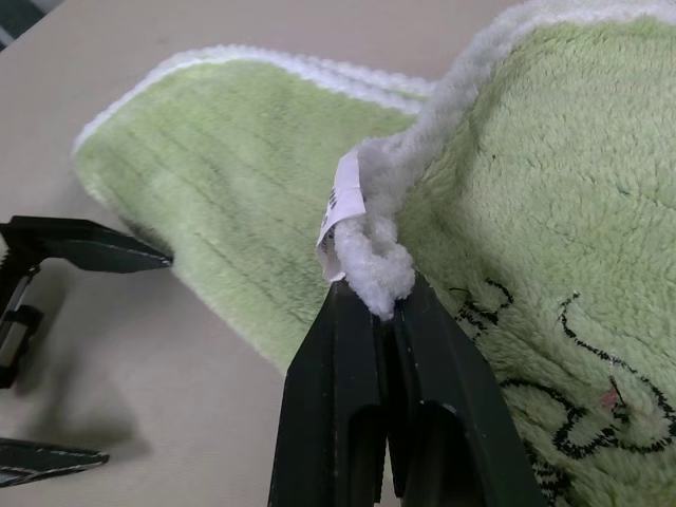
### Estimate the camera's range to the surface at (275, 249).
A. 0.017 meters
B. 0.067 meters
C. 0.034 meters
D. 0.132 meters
D. 0.132 meters

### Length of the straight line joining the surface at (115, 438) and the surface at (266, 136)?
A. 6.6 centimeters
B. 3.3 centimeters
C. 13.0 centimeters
C. 13.0 centimeters

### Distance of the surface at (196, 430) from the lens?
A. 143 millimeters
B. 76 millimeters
A. 143 millimeters

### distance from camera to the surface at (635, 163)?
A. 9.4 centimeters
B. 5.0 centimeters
A. 9.4 centimeters

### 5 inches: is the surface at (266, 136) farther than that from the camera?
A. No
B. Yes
B. Yes

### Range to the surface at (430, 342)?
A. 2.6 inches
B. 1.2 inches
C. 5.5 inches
A. 2.6 inches

